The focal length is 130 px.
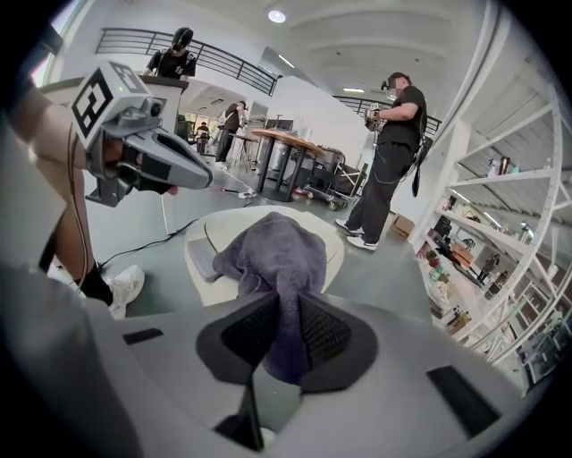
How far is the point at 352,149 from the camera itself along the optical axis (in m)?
2.900

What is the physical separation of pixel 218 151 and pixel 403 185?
606.2 cm

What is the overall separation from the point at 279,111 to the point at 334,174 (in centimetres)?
395.7

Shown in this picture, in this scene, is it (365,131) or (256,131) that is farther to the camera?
(365,131)

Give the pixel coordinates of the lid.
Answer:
(236, 226)

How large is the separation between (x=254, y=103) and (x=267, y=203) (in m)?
5.158

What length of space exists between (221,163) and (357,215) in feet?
9.426

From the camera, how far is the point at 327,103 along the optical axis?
294.2cm

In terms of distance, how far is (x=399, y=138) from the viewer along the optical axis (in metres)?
0.741

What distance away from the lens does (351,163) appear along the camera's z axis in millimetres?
2993

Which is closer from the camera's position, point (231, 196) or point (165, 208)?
point (165, 208)

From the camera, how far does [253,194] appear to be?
1523 mm

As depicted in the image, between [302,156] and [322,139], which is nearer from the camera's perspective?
[302,156]

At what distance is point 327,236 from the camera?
11.10 inches

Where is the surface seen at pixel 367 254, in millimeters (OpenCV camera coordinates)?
(741, 277, 1122)

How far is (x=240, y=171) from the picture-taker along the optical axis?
2.740 m

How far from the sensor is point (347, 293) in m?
0.664

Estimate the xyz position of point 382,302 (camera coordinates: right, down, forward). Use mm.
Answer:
(576, 473, 644)

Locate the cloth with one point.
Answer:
[273,252]
